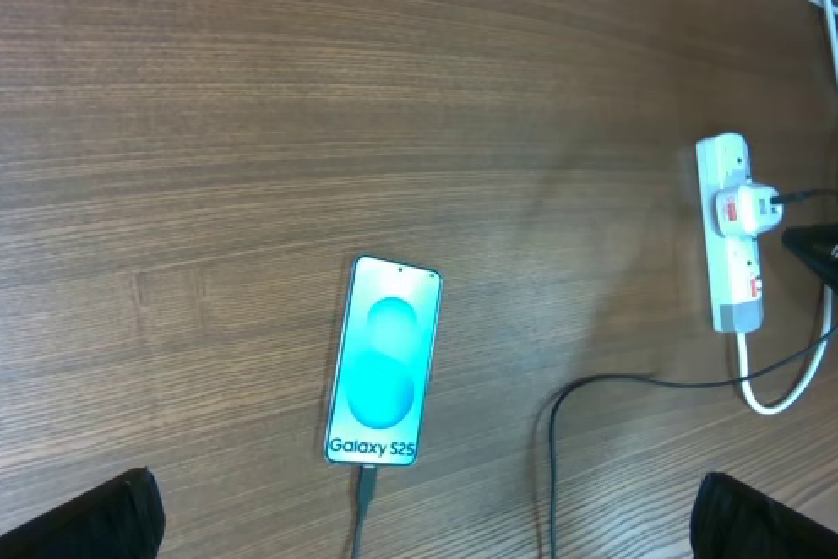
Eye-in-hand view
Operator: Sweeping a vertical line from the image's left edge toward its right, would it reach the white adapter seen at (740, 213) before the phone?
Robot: No.
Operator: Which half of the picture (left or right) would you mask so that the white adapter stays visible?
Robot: Left.
